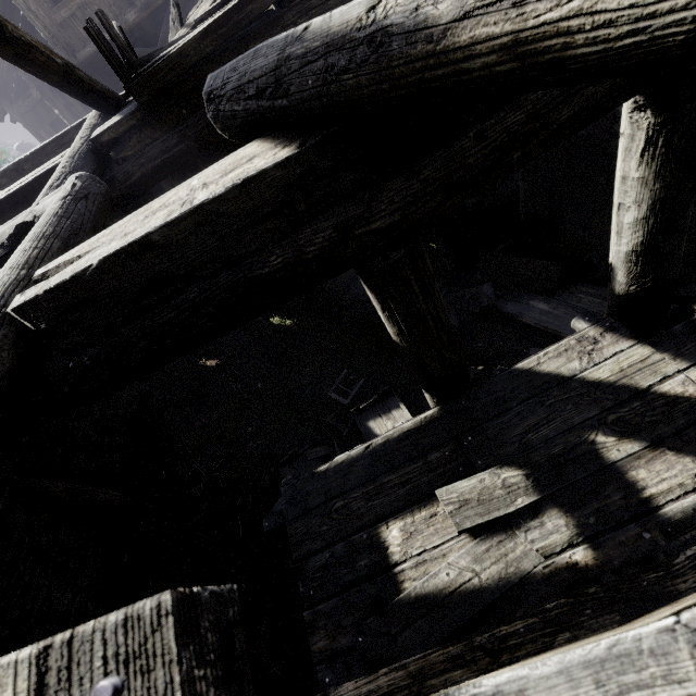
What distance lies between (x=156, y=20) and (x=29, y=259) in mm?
15850

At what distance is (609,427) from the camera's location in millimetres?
3146

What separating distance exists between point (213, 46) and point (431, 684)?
6020mm

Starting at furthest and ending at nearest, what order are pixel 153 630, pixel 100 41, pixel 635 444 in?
pixel 100 41
pixel 635 444
pixel 153 630

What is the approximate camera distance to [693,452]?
9.37ft

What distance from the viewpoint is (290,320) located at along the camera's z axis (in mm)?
9836

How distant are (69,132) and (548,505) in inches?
370

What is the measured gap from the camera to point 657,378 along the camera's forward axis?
324 cm

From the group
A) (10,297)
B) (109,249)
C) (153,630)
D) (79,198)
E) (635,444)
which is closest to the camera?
(153,630)

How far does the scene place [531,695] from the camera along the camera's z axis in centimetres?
47

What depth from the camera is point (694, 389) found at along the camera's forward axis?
3.08 m

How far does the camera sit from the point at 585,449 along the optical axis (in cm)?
311

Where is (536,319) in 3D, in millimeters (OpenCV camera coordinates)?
(3418, -522, 6305)

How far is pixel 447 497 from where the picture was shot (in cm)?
326

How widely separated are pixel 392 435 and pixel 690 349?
2969 millimetres

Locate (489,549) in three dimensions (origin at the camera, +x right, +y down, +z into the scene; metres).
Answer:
(1.22, 1.73, 2.98)

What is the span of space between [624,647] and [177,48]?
19.7ft

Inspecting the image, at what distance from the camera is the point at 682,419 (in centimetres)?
299

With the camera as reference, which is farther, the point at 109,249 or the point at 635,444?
the point at 635,444

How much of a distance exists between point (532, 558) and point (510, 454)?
2.82 feet

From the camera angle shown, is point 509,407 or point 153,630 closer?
point 153,630

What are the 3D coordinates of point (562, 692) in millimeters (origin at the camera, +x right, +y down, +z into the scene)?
(282, 452, 457)
